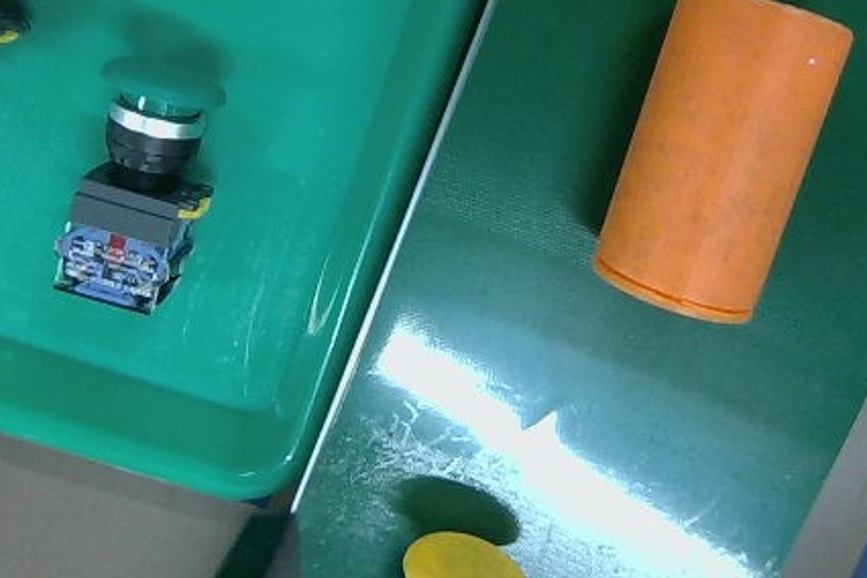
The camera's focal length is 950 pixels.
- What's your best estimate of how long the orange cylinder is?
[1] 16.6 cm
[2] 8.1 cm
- [2] 8.1 cm
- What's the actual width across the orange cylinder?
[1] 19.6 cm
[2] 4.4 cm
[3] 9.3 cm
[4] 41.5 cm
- [2] 4.4 cm
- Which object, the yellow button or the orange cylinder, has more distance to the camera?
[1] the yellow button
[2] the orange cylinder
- [1] the yellow button
